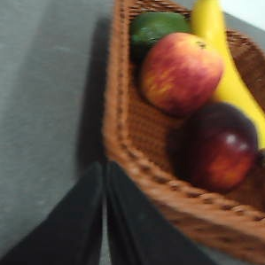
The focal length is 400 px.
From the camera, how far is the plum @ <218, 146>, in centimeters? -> 28.1 cm
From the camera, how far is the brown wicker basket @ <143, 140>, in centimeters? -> 32.7 cm
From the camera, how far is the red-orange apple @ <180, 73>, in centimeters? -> 33.7 cm
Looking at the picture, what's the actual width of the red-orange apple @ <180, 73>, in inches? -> 2.6 in
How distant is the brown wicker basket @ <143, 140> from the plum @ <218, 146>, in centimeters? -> 6.6 cm
